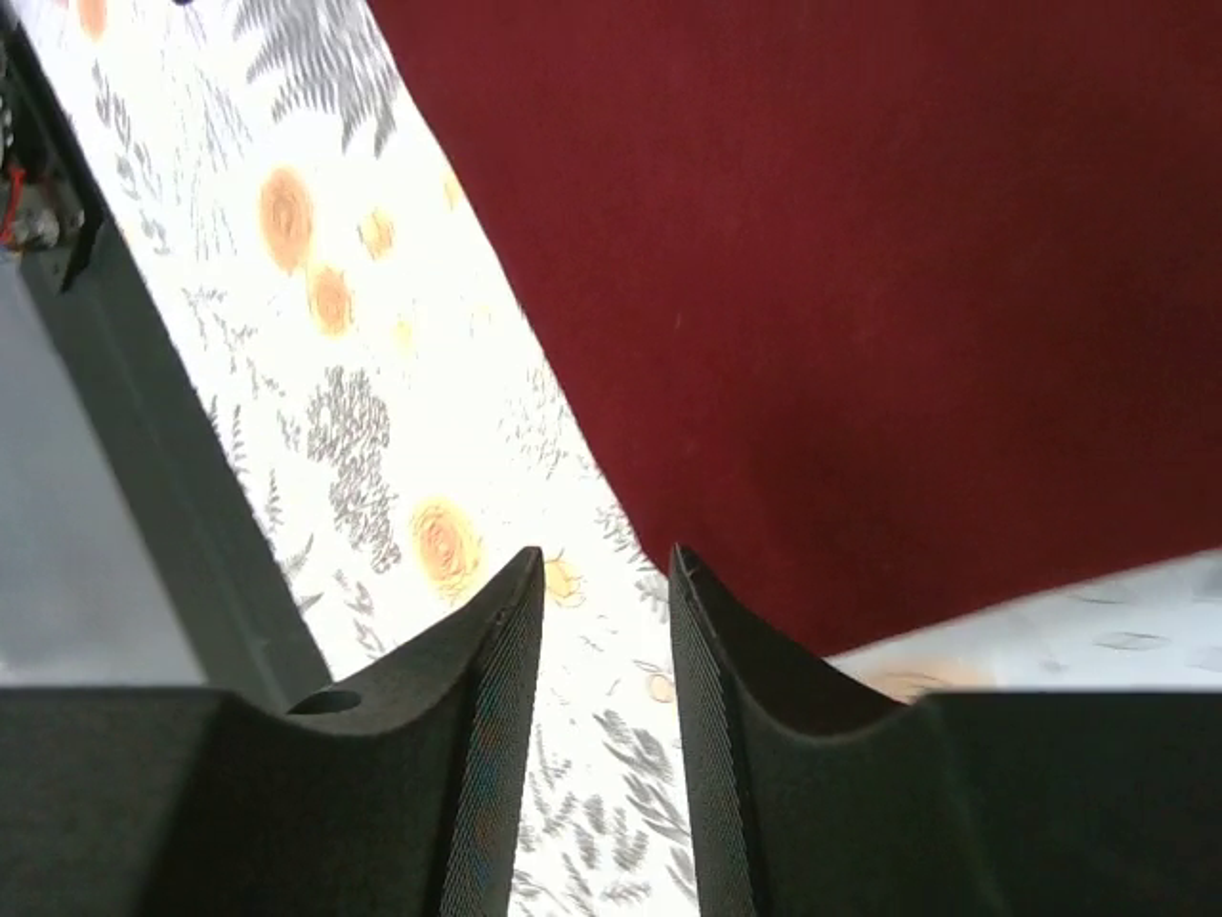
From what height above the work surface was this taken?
The camera is at 18.1 cm.
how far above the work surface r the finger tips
The tips are 6.6 cm up.
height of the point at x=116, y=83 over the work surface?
Its height is 0.0 cm.
